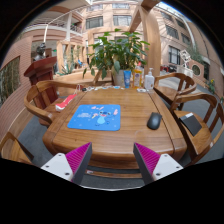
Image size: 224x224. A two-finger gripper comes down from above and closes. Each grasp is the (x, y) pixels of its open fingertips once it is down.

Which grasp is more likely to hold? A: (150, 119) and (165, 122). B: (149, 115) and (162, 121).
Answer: B

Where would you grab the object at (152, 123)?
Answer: [[147, 118], [162, 123]]

